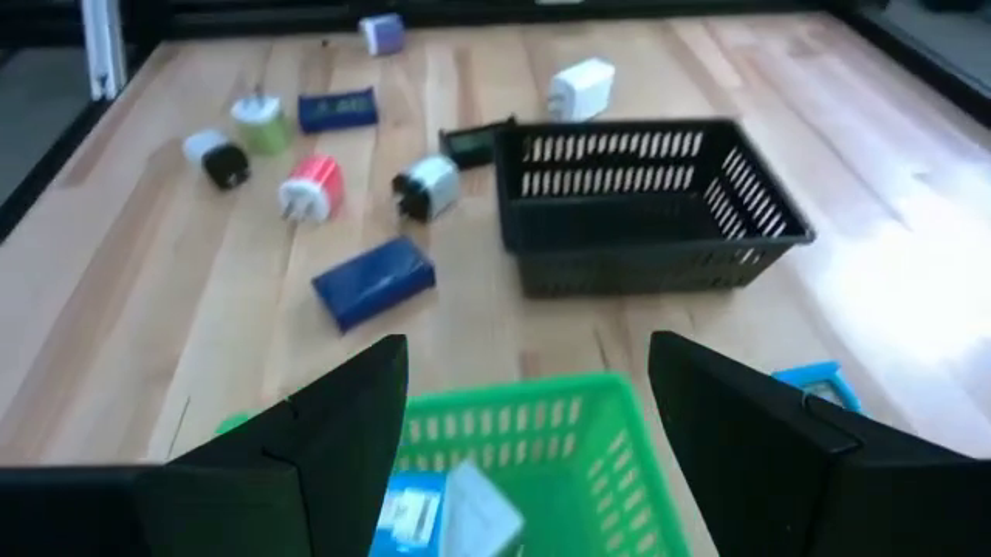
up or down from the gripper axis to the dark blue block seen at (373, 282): down
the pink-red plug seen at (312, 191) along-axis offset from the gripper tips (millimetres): 219
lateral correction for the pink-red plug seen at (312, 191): left
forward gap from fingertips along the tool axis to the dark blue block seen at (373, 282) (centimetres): 16
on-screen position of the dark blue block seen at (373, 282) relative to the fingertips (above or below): above
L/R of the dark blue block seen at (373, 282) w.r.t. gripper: left
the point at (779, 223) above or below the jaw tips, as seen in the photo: above
